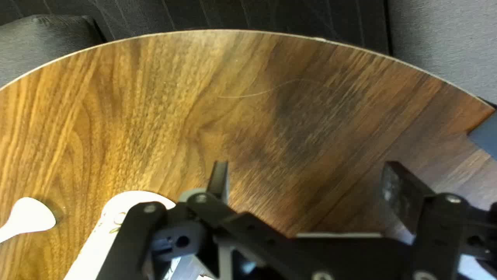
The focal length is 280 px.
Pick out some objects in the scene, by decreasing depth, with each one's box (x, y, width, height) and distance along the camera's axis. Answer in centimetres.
gray sofa: [0, 15, 103, 73]; 89.0 cm
gray sofa: [388, 0, 109, 103]; 77.9 cm
white spoon: [0, 197, 56, 46]; 26.9 cm

